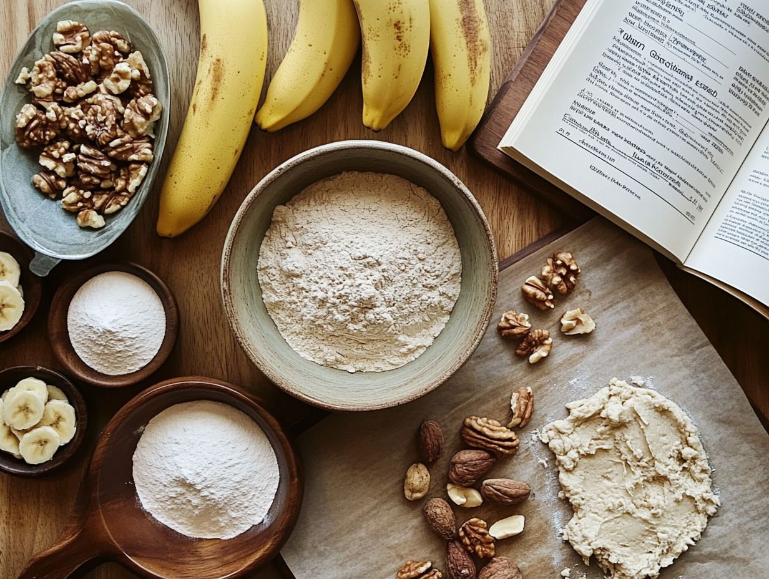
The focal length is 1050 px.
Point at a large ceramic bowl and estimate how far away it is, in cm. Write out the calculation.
Location: (332, 378)
Endpoints: (224, 300), (496, 258)
Size in the image = √((496 − 224)² + (300 − 258)²) = 275 px
Actual size ≈ 18.6 cm
Depth = focal length × actual size ÷ size in the image = 1050 × 18.6 ÷ 275 = 71.0 cm
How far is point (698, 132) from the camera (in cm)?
73.8
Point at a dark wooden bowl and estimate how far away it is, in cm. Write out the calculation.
Location: (63, 334)
Endpoints: (50, 340), (178, 311)
Size in the image = √((178 − 50)² + (340 − 311)²) = 131 px
Actual size ≈ 9.1 cm
Depth = focal length × actual size ÷ size in the image = 1050 × 9.1 ÷ 131 = 72.9 cm
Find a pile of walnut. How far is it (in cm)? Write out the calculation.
Location: (89, 121)
Endpoints: (83, 25), (93, 228)
Size in the image = √((93 − 83)² + (228 − 25)²) = 203 px
Actual size ≈ 14.0 cm
Depth = focal length × actual size ÷ size in the image = 1050 × 14.0 ÷ 203 = 72.4 cm
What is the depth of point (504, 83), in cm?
75.3
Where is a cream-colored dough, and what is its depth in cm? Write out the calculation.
Location: (631, 480)
Endpoints: (612, 380), (656, 576)
Size in the image = √((656 − 612)² + (576 − 380)²) = 201 px
Actual size ≈ 14.2 cm
Depth = focal length × actual size ÷ size in the image = 1050 × 14.2 ÷ 201 = 74.2 cm
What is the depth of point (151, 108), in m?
0.719
